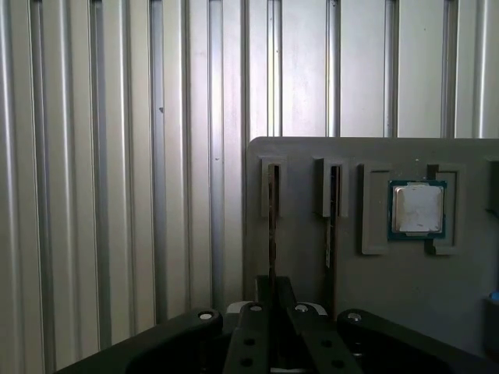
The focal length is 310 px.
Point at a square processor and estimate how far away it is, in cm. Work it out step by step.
Pixel: (416, 217)
Opposite edges: (417, 181), (417, 238)
Size in the image = 238 - 181 = 57 px
Real size ~ 3.7 cm
Distance from the camera = focal length * real size / size in the image = 310 * 3.7 / 57 = 20.1 cm
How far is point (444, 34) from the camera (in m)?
0.20
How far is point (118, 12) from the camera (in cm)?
20.2
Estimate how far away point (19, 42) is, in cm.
20.3
